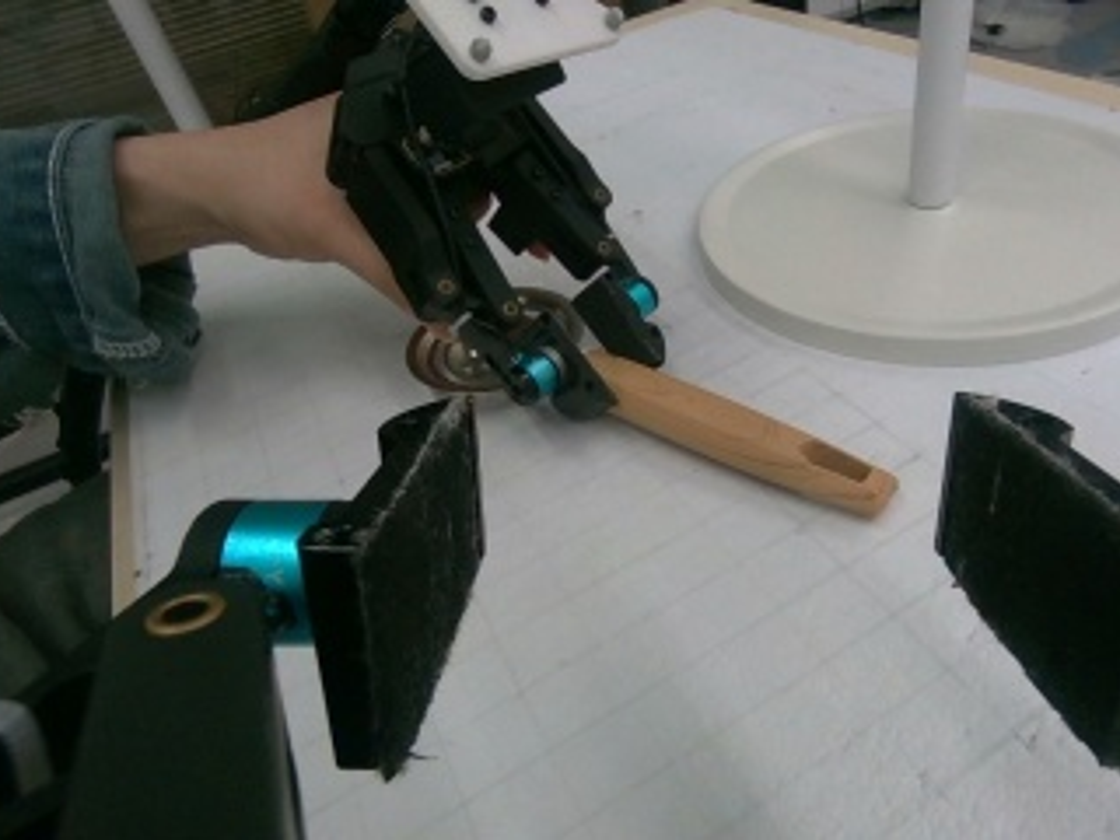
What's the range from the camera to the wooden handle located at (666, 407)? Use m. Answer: That's 0.255 m.
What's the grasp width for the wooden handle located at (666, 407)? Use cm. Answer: It measures about 1.9 cm.
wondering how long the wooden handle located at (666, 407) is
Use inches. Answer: close to 4.0 in
